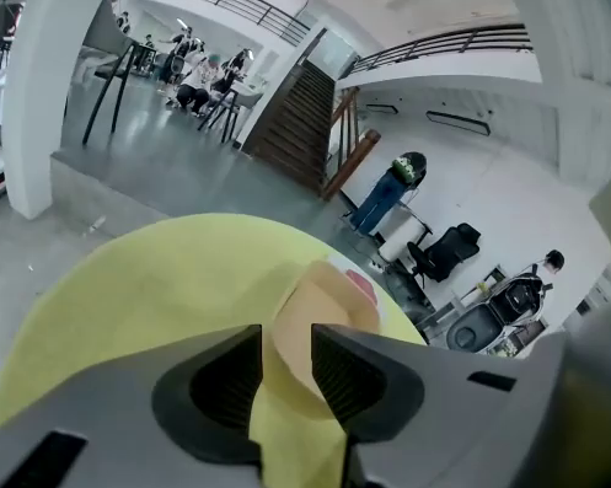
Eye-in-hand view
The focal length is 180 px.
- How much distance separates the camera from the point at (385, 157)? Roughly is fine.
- 145in
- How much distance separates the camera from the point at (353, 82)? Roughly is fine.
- 134in
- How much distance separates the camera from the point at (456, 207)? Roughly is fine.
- 88in
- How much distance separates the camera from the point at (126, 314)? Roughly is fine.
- 4in
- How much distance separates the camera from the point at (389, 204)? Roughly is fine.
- 93in
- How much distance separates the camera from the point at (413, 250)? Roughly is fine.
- 81in
